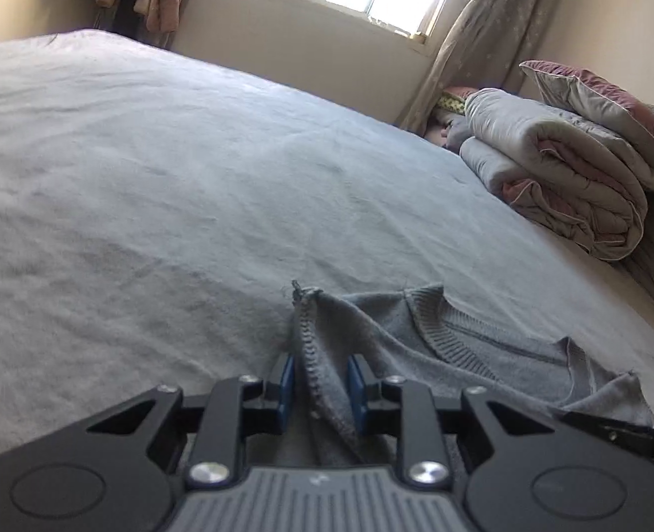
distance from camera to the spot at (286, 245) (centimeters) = 24.2
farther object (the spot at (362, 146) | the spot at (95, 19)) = spot at (95, 19)
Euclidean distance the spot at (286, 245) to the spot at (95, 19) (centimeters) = 230.7
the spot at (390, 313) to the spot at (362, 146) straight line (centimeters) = 49.6
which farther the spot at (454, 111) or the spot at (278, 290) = spot at (454, 111)
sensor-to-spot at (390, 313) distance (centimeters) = 20.8
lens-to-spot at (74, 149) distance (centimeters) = 23.9
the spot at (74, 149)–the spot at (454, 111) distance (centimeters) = 181.9
